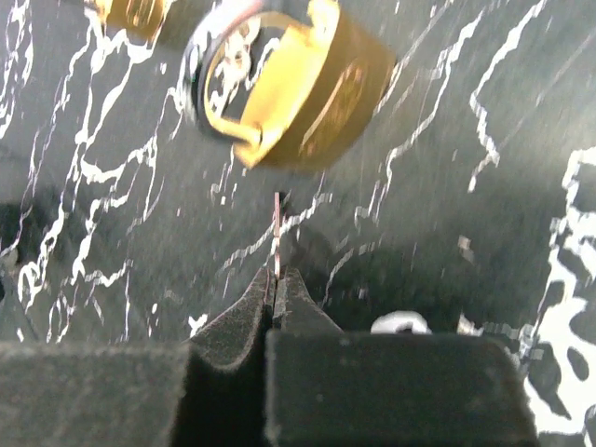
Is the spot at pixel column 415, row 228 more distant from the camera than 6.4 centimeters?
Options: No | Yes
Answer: Yes
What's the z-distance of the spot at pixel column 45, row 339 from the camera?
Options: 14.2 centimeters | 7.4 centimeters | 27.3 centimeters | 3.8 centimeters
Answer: 27.3 centimeters
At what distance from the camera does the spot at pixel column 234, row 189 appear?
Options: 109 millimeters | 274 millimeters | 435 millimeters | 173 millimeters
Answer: 173 millimeters
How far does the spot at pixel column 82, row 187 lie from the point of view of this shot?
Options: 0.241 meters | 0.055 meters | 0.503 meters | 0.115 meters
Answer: 0.241 meters
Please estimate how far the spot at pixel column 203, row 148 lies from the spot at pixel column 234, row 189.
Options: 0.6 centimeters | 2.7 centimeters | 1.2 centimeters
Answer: 2.7 centimeters
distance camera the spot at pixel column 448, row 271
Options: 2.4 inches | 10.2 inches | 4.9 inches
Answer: 4.9 inches
